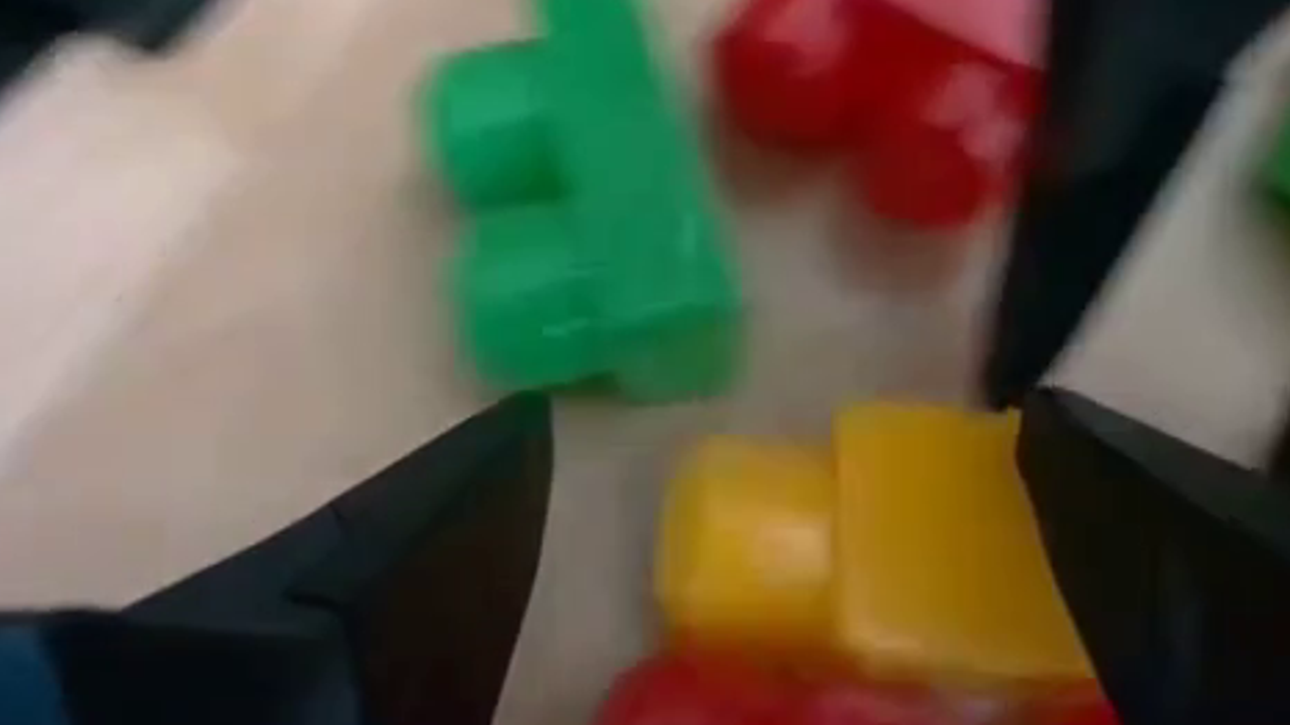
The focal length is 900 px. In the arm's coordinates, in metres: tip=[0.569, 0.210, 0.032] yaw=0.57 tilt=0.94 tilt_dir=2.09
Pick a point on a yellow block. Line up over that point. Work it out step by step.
Yellow block: pixel (842, 532)
Going straight down, the gripper lands at: (786, 439)
Offset right in the picture ≈ 0.005 m
Offset up in the picture ≈ -0.012 m
Picture right, in the arm's axes = (cos(yaw), sin(yaw)) = (cos(0.57), sin(0.57)) = (0.842, 0.540)
Picture up, in the arm's axes = (-sin(yaw), cos(yaw)) = (-0.540, 0.842)
Move = offset right · picture right + offset up · picture up = 0.005 · (0.842, 0.540) + (-0.012) · (-0.540, 0.842) = (0.011, -0.007) m
Target = tip + move = (0.569, 0.210) + (0.011, -0.007) = (0.580, 0.203) m
Distance to move = √(0.011² + (-0.007)²) = 0.013 m
Lined up before moving (within 0.02 m)? 0.013 < 0.02, so yes
